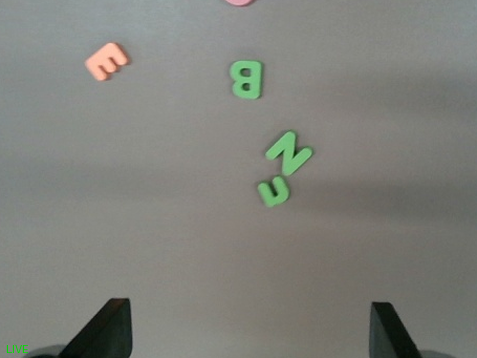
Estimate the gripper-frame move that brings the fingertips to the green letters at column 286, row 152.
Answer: right: 0.018 m, then up: 0.058 m, then forward: 0.198 m
